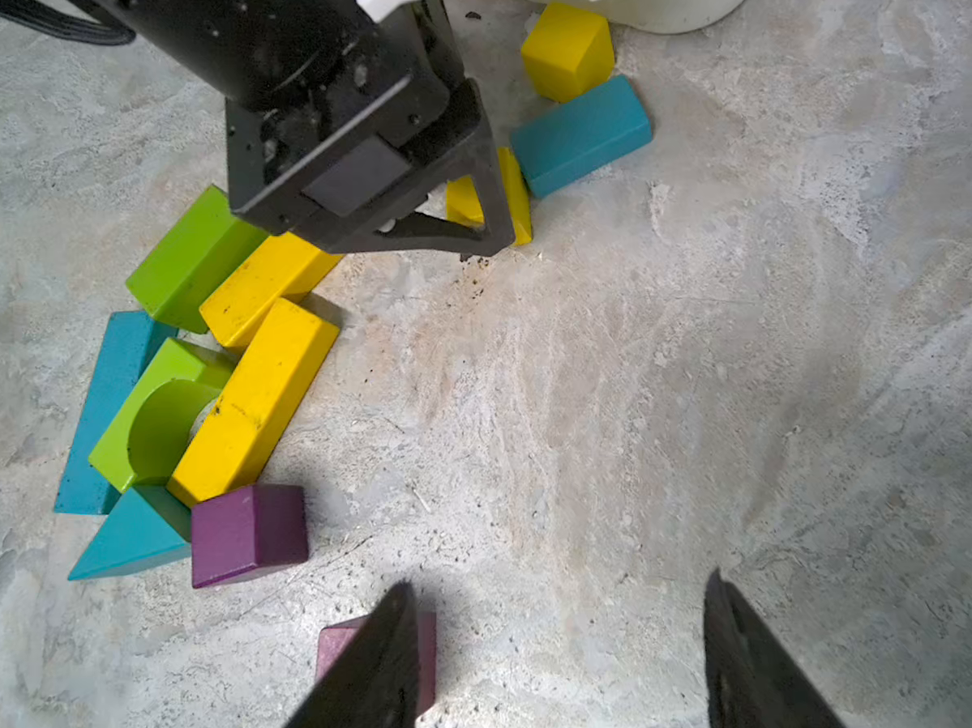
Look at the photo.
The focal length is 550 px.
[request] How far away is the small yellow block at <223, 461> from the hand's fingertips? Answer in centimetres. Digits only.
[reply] 19.6
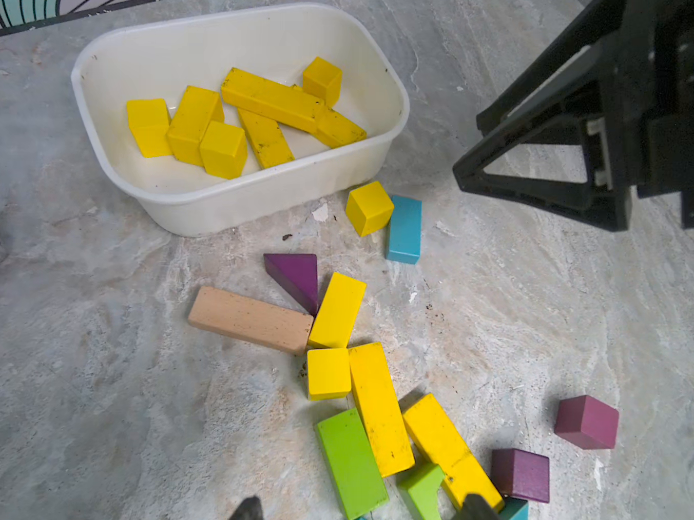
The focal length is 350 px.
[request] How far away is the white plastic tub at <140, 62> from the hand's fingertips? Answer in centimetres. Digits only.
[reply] 36.3
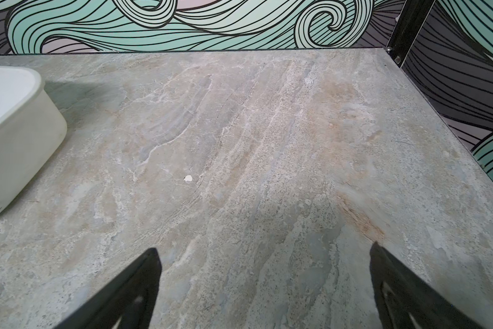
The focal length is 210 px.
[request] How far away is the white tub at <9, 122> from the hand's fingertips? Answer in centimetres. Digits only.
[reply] 23.4
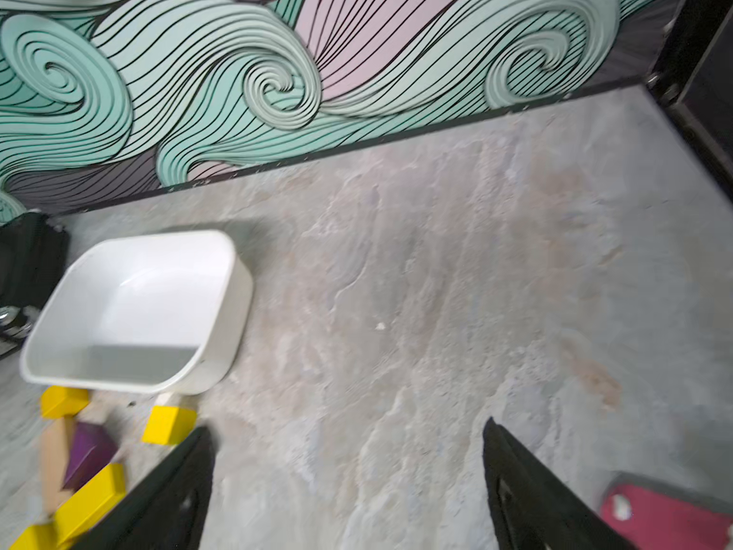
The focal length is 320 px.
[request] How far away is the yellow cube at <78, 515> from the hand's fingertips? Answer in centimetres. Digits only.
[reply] 35.3
